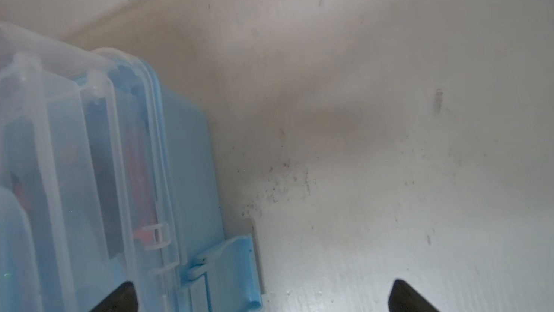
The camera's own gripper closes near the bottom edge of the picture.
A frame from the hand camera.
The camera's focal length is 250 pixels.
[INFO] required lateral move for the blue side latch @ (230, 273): Left.
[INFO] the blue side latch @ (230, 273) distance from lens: 17 cm.
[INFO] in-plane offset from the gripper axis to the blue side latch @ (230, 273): 2 cm to the left, then 5 cm down.
